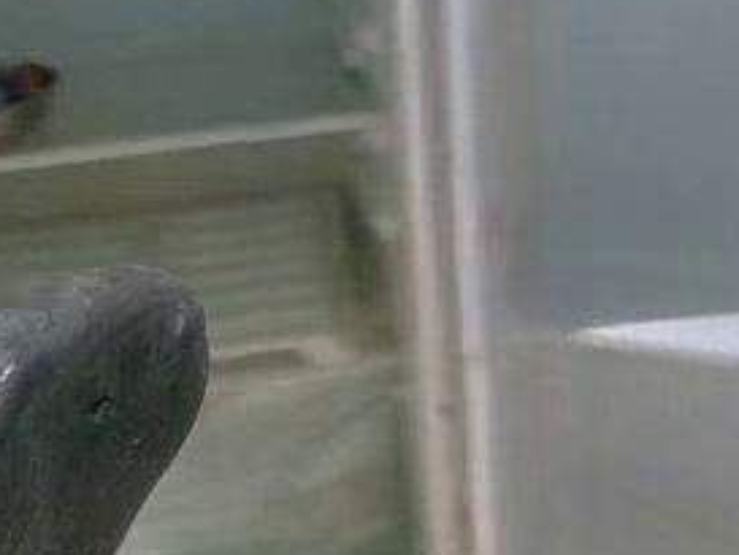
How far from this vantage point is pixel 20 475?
7.3cm

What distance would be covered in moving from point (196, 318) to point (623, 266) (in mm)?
421

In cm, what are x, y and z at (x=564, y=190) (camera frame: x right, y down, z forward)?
(8.6, -3.8, 48.5)

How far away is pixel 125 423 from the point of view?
0.09 metres

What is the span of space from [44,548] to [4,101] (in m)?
0.66

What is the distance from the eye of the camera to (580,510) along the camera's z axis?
22.43 inches

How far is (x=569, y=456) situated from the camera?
0.55 metres

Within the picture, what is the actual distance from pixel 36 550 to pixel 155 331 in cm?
2.4

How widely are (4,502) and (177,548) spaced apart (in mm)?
805

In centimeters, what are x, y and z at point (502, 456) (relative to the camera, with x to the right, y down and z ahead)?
(6.5, 8.8, 54.3)

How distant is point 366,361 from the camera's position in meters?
0.79

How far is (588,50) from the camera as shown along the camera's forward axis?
45.4 centimetres

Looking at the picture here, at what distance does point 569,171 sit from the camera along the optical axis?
48.2cm

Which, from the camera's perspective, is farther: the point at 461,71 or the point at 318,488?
the point at 318,488

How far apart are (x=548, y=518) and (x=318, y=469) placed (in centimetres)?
29.4

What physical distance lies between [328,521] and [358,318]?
167 millimetres

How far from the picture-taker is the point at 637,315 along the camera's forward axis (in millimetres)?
500

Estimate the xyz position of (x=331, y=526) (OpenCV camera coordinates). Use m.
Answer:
(-0.029, 0.192, 0.858)

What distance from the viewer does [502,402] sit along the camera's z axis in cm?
52.7
